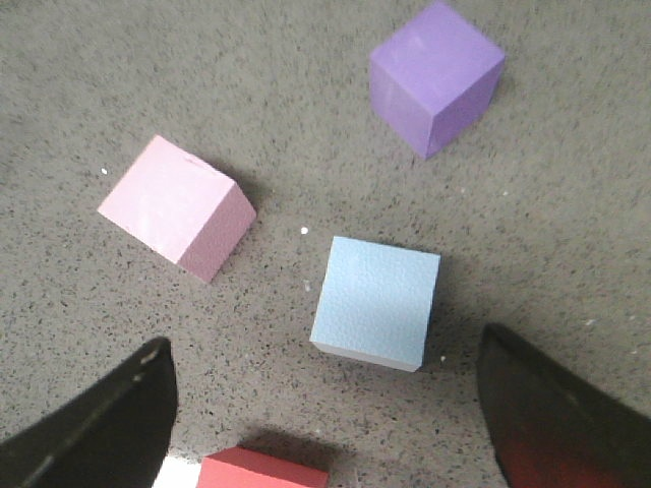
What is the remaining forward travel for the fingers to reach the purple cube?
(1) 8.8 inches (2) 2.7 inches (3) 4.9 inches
1
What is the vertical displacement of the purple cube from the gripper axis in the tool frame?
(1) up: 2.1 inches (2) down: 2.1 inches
1
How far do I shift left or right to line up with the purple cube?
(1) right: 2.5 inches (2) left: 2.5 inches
1
